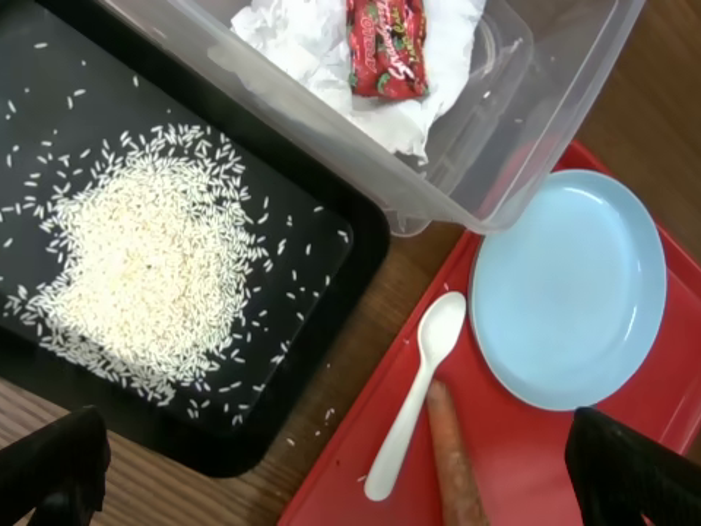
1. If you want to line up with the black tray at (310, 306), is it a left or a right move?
That's left.
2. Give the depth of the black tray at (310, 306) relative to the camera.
The black tray at (310, 306) sits about 321 millimeters away.
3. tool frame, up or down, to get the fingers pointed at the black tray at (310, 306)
In the tool frame, pointing straight at the black tray at (310, 306) requires the gripper to move down.
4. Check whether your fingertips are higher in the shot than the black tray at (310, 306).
No.
